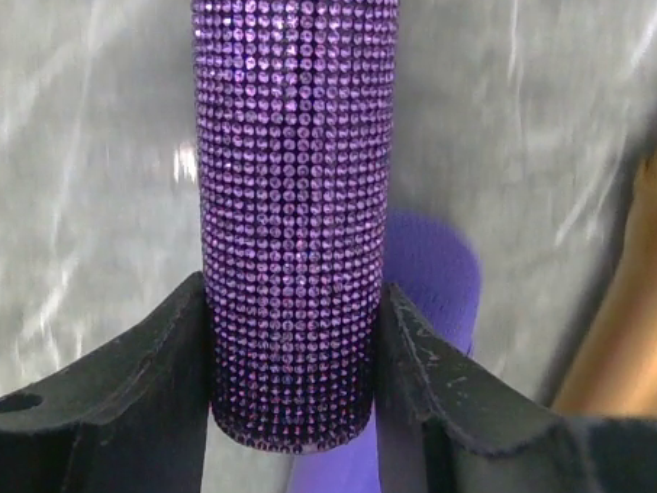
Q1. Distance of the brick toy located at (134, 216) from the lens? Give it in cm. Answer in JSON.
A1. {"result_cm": null}

Q2. Tell me if the spot at (19, 311) is beyond 30 centimetres from the camera. Answer in JSON.
A2. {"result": false}

